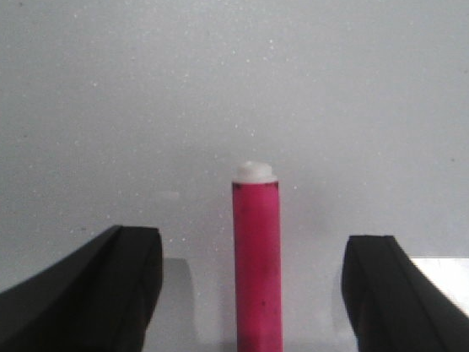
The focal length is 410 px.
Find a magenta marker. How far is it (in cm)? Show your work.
Pixel: (255, 186)
Edge pixels: (235, 274), (280, 273)
Size in pixels = √((280 − 235)² + (274 − 273)²) = 45 px
Physical size ≈ 1.5 cm
Distance = focal length × physical size ÷ size in pixels = 410 × 1.5 ÷ 45 = 13.7 cm
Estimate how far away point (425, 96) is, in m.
0.149
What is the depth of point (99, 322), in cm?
7.7
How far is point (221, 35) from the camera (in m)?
0.147
